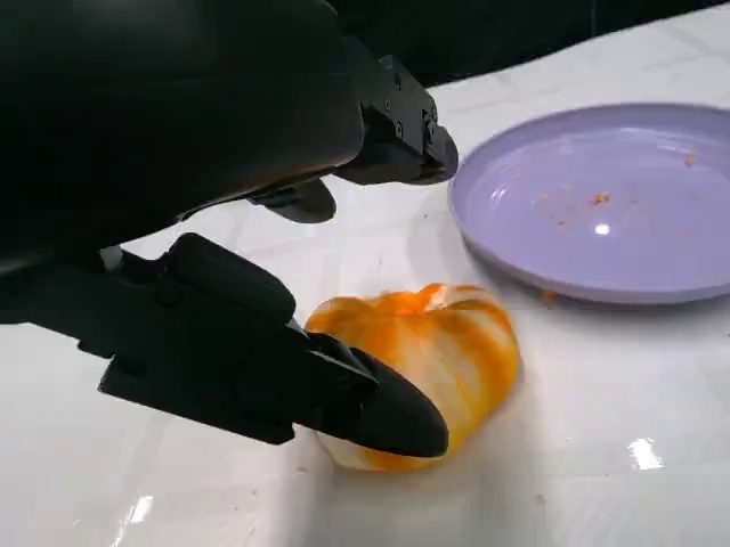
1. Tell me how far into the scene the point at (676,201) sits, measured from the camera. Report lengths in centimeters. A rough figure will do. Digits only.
27
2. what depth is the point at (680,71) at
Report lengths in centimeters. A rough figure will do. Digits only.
41
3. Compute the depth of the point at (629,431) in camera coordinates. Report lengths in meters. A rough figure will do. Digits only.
0.18
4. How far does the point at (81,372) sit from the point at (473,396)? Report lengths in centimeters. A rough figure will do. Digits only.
26
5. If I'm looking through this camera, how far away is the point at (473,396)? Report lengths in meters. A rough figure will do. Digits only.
0.17
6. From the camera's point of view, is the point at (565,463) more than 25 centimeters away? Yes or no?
No
